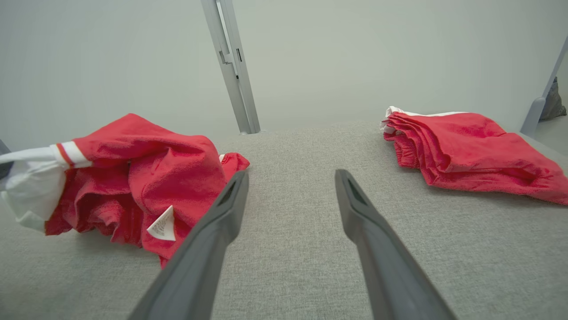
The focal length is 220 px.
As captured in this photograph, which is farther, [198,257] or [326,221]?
[326,221]

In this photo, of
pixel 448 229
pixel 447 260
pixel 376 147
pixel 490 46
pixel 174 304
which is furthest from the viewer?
pixel 490 46

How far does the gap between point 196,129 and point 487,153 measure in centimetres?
76.0

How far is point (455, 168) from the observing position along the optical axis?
0.689 ft

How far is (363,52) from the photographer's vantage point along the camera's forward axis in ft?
2.039

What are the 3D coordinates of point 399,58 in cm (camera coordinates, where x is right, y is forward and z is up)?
(33.7, 62.7, 29.1)

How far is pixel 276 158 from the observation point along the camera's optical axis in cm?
33.4

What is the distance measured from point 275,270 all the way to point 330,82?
599mm

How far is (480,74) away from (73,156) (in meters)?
0.948

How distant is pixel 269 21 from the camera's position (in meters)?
0.585

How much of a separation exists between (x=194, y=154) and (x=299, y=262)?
13.4 cm

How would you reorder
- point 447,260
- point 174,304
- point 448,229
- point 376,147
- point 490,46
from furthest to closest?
point 490,46, point 376,147, point 448,229, point 447,260, point 174,304

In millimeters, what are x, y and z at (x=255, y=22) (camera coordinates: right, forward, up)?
(-75, 588, 368)

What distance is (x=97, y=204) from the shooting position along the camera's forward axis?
0.195 metres

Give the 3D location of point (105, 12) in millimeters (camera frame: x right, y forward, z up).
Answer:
(-497, 582, 409)

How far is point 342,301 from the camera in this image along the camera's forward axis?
163mm

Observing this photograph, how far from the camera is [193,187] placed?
201mm

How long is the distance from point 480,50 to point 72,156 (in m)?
0.922

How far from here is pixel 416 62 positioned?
0.631m

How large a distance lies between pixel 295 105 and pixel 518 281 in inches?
24.77

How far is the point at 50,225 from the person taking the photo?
202mm

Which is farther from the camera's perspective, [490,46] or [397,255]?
[490,46]

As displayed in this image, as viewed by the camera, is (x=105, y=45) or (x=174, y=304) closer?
(x=174, y=304)
